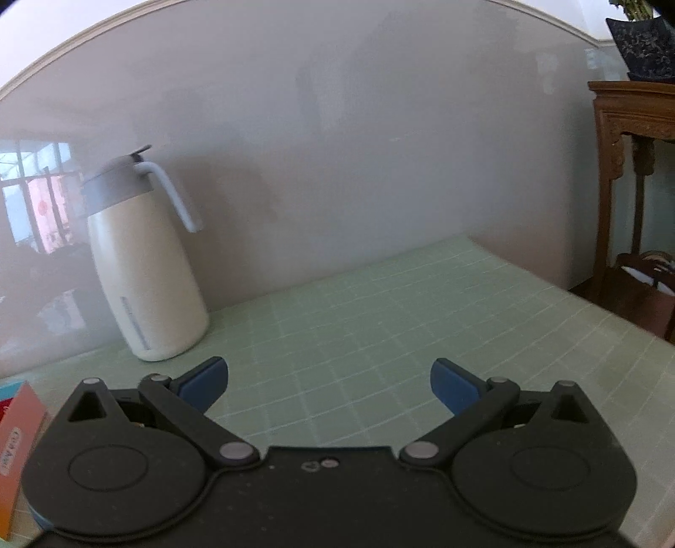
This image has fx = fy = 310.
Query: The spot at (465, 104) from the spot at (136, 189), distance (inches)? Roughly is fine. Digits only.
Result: 22
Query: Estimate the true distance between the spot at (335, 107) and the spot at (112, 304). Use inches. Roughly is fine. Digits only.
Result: 17
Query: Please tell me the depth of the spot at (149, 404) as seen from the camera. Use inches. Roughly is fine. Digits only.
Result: 3
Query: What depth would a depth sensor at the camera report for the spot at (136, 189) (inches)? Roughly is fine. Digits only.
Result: 12
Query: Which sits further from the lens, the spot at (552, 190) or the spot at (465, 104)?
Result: spot at (552, 190)
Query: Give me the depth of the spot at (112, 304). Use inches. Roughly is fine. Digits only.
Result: 13
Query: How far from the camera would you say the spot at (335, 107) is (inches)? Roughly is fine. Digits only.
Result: 17
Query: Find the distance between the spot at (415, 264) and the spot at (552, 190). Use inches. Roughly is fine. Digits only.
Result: 18
